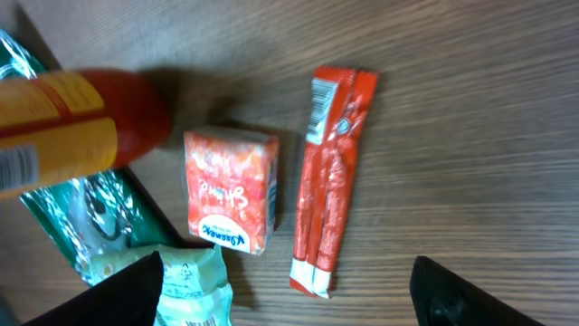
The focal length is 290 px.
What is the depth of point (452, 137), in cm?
14.5
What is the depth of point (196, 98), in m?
0.194
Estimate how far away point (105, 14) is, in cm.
20.0
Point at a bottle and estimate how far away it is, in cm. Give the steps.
Position in the image: (85, 118)
Endpoints: (71, 72), (88, 174)
Size in the image = sqrt((88 - 71)^2 + (174 - 72)^2) = 103 px
True size: about 5.4 cm
Distance = focal length * true size / size in the image = 290 * 5.4 / 103 = 15.2 cm
